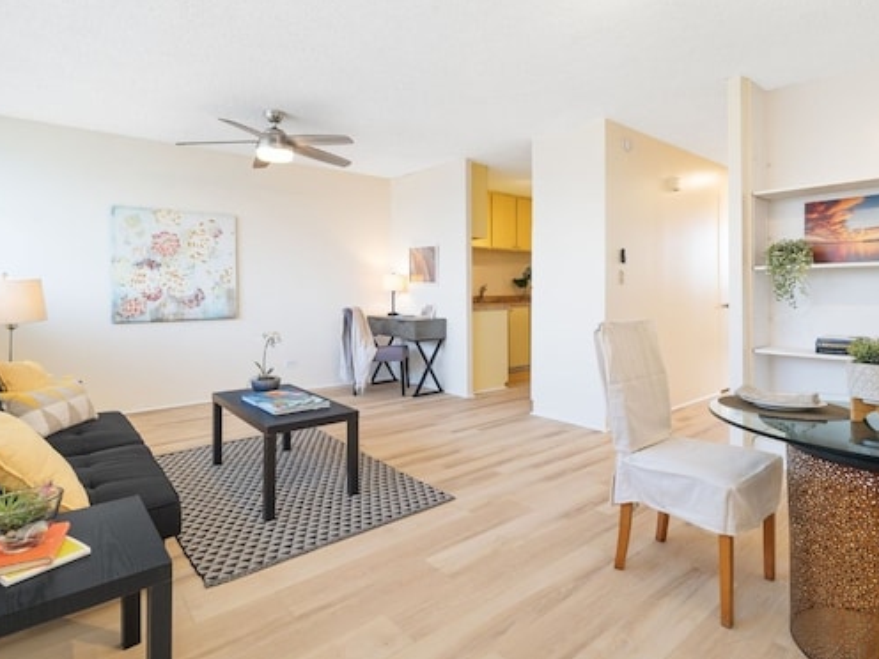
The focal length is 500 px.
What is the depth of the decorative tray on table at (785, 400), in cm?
191.2
